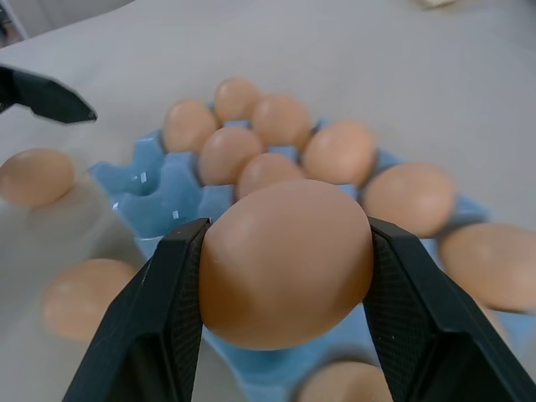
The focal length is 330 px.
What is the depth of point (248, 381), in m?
0.121
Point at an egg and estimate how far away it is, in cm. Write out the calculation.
Location: (286, 267)
Edges: (200, 264), (372, 264)
Size in the image = 372 - 200 = 172 px
Actual size ~ 4.3 cm
Distance = focal length * actual size / size in the image = 330 * 4.3 / 172 = 8.2 cm
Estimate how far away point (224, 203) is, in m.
0.189
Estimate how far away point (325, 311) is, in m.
0.079
